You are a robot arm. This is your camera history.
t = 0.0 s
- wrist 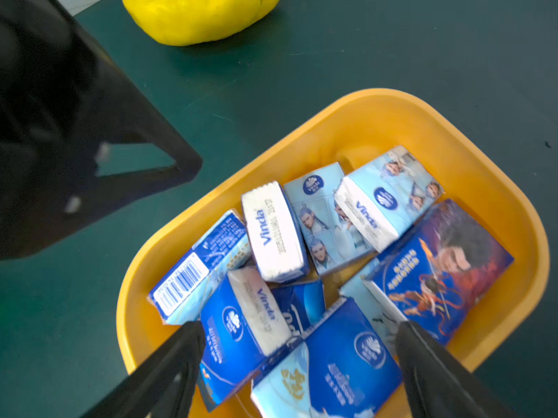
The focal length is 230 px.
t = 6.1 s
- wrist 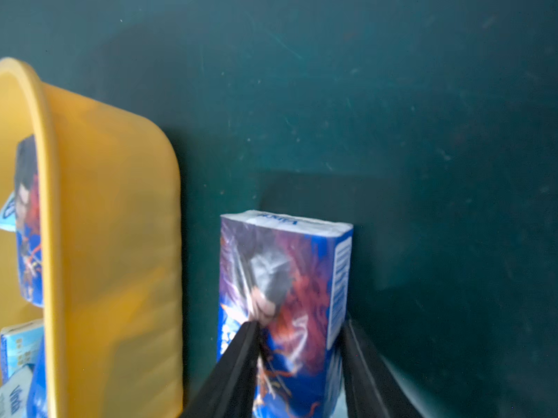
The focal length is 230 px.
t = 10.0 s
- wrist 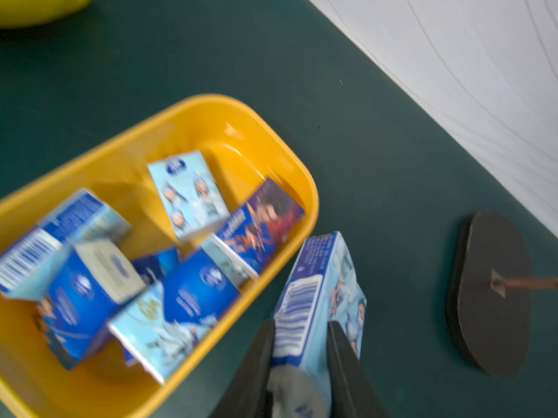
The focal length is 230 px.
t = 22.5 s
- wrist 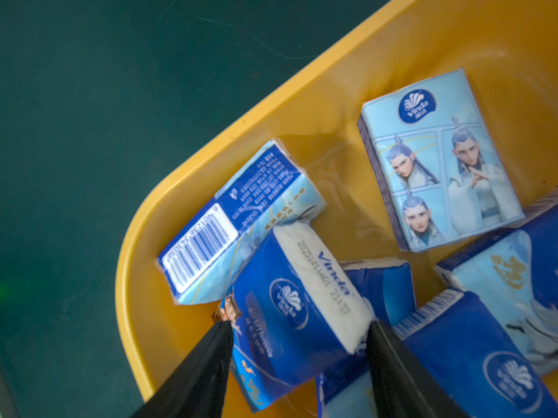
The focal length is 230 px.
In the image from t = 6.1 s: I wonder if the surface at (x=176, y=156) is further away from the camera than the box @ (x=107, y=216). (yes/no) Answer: Yes
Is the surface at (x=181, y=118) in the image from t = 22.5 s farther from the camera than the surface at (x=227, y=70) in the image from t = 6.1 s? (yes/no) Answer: Yes
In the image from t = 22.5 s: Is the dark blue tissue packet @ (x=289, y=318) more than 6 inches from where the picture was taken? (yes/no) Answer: No
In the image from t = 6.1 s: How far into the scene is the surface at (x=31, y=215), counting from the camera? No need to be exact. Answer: Approximately 4 inches
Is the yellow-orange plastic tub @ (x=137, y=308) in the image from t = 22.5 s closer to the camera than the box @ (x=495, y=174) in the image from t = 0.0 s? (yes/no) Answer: Yes
